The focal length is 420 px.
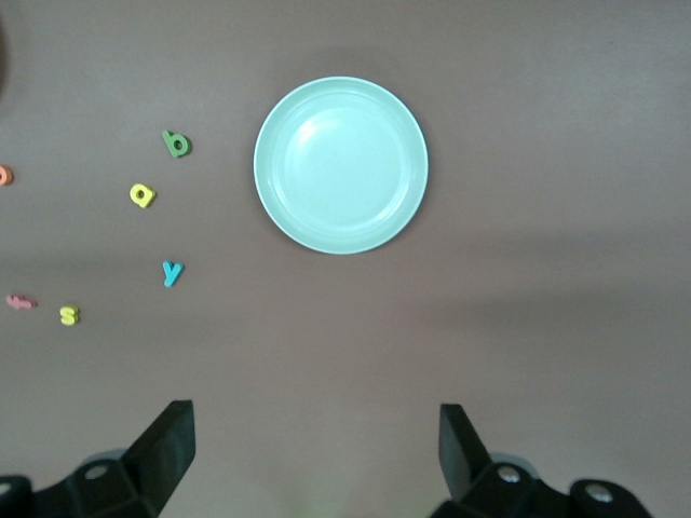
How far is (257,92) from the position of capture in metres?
0.481

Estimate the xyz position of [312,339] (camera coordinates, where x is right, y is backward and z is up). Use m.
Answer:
(-0.047, -0.555, -0.104)

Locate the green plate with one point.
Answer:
(341, 165)

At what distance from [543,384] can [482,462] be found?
0.509m

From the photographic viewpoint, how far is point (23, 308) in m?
0.564

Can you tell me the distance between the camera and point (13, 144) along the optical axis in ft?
1.667

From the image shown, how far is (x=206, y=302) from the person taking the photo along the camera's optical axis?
54.9 centimetres

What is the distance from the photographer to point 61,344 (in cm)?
57.5

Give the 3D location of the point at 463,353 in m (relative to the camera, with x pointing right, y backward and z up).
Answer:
(0.152, -0.550, -0.122)

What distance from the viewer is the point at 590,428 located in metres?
0.570

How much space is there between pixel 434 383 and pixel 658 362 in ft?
0.956

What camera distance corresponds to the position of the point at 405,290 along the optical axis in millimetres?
532

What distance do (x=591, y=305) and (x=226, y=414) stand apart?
51.2 centimetres

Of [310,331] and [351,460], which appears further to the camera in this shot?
[351,460]

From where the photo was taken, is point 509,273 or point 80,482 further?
point 509,273

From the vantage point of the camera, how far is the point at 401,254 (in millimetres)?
521

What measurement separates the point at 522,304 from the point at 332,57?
37.7cm

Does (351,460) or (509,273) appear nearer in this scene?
(509,273)
